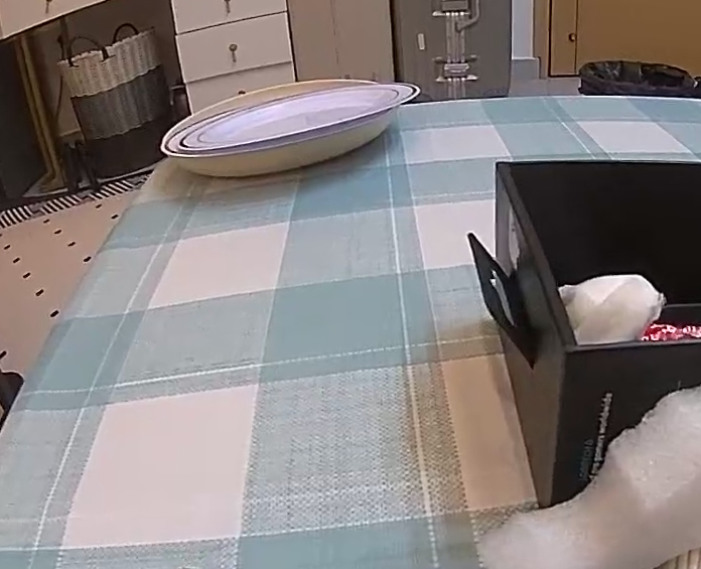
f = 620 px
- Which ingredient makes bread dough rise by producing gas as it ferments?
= Yeast.
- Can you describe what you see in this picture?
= I see a table with a checked cloth, holding some oval dishes stacked together and an open black box with white padding and something red and shiny inside, with drawers and a woven basket in the background.
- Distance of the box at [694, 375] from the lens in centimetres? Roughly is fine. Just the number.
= 13
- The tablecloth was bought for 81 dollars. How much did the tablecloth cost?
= The tablecloth cost 81 dollars.
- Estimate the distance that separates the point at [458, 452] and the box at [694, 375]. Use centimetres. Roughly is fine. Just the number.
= 10
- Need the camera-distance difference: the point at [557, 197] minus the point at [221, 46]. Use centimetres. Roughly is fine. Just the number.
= -155
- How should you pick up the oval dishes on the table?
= I should grip them firmly by the rim and keep them level so they don't slide apart.
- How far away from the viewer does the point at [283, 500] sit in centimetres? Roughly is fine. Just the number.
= 20
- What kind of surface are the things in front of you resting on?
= They are on a table covered with a teal and white checked cloth.
